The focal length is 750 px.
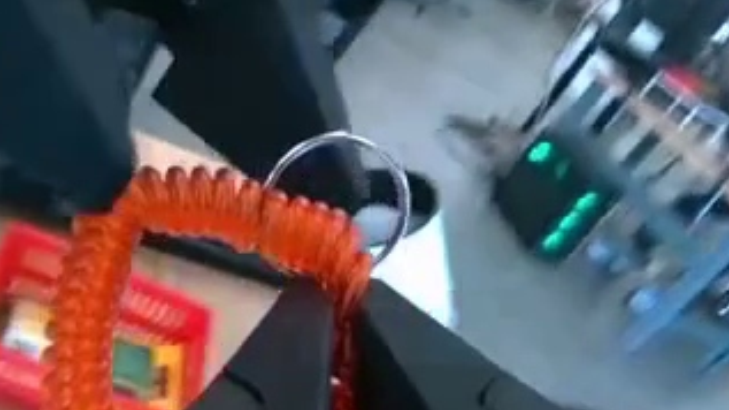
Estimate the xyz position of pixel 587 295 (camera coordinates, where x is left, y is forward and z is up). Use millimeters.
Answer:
(-1033, 3661, -424)

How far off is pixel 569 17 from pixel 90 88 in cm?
545.0

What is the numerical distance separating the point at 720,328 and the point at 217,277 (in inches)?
141.04

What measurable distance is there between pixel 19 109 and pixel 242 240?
3.8cm

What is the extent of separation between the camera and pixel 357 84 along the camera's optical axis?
168.47 inches

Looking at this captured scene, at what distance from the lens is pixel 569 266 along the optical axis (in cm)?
382.6

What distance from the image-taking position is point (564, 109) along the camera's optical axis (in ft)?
13.499

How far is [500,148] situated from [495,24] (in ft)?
3.804

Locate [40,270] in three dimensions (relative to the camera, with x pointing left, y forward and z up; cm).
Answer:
(22.3, 49.1, -4.5)

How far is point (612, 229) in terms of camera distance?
13.378 feet

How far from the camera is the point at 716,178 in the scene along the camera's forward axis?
3291mm

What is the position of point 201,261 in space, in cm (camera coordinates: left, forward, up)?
(14.8, 66.1, -5.0)

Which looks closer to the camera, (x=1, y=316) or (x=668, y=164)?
(x=1, y=316)

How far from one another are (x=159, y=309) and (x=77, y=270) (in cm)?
43.2

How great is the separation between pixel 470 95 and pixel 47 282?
4.948 meters

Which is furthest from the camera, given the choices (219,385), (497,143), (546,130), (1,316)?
(497,143)

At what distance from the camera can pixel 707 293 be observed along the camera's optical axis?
12.105 ft

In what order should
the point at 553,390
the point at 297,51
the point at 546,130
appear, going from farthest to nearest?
the point at 546,130
the point at 553,390
the point at 297,51

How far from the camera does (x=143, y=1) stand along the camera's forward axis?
17.9 cm

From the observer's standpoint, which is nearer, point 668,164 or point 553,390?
point 553,390

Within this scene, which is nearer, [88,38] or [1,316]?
[88,38]

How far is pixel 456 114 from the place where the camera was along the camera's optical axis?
4.878 m

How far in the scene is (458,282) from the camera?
300.1cm
